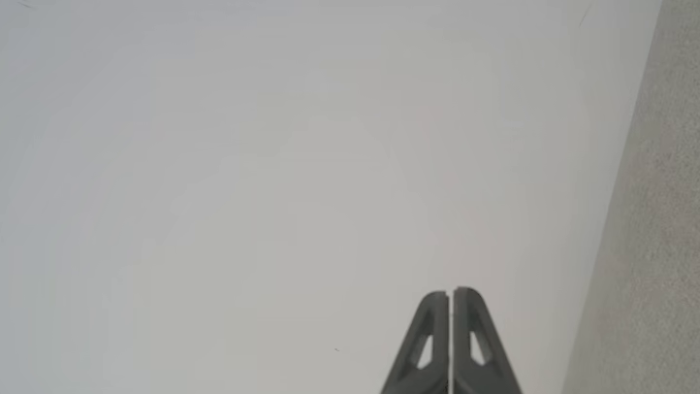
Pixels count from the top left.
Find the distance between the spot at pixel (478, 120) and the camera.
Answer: 50.0cm.
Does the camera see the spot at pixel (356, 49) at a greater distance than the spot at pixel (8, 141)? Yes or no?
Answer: No.
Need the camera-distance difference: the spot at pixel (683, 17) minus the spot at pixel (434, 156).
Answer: -24.7cm.
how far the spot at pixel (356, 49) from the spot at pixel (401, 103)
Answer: 7.0cm.
